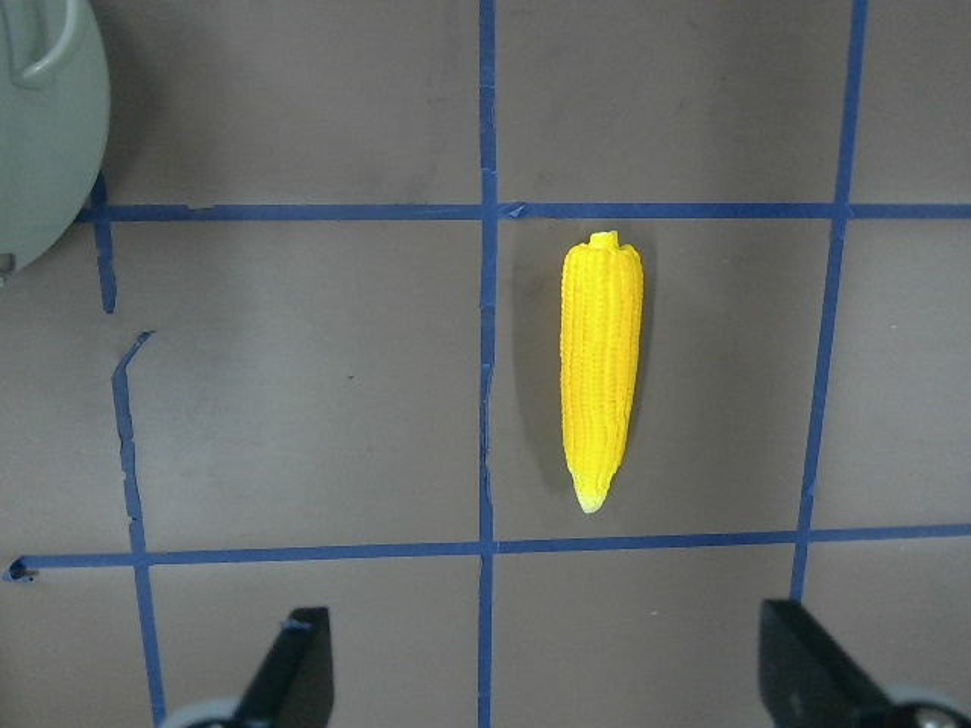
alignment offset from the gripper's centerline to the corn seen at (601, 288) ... Right 5 centimetres and up 8 centimetres
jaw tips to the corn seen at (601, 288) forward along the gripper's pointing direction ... 28 centimetres
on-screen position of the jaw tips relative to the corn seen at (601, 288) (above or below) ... Below
